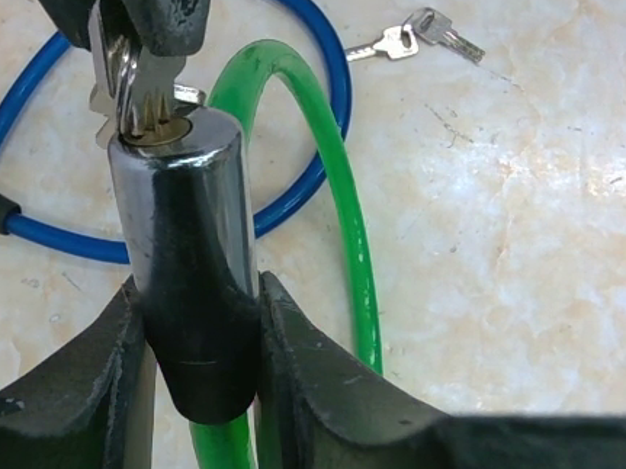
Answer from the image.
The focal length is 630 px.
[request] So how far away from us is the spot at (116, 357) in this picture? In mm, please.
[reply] 92 mm
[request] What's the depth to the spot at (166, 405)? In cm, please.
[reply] 32.6 cm
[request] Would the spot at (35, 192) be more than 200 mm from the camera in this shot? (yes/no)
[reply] yes
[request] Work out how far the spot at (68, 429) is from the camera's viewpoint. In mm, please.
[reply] 60 mm
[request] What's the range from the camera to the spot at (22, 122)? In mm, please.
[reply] 355 mm
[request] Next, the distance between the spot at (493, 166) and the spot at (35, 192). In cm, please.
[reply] 25.5 cm
